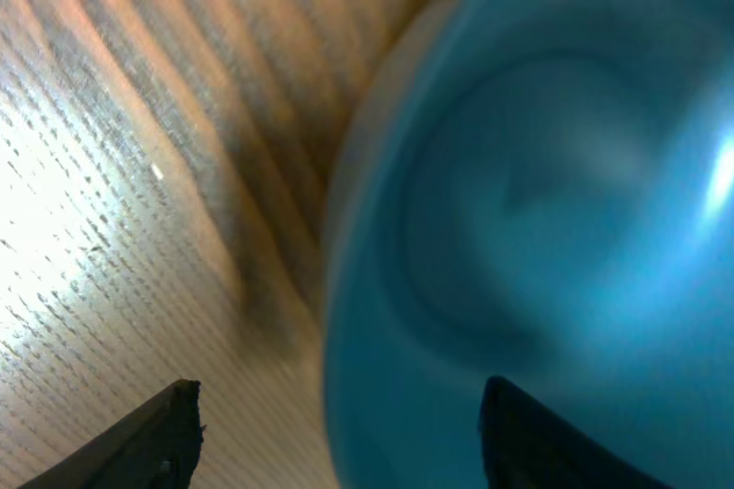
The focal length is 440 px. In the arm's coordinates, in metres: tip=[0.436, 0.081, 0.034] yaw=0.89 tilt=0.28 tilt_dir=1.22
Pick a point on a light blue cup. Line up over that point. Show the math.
Light blue cup: pixel (543, 231)
Going straight down, the gripper lands at: (290, 306)
Gap right in the picture ≈ 0.078 m
Gap up in the picture ≈ 0.022 m
Picture right, in the arm's axes = (cos(yaw), sin(yaw)) = (cos(0.89), sin(0.89)) = (0.629, 0.777)
Picture up, in the arm's axes = (-sin(yaw), cos(yaw)) = (-0.777, 0.629)
Move = gap right · picture right + gap up · picture up = 0.078 · (0.629, 0.777) + 0.022 · (-0.777, 0.629) = (0.032, 0.074) m
Goal = tip + move = (0.436, 0.081) + (0.032, 0.074) = (0.468, 0.155) m
Length of the move = √(0.032² + 0.074²) = 0.081 m
Lined up before moving (within 0.02 m)? 0.081 ≥ 0.02, so no
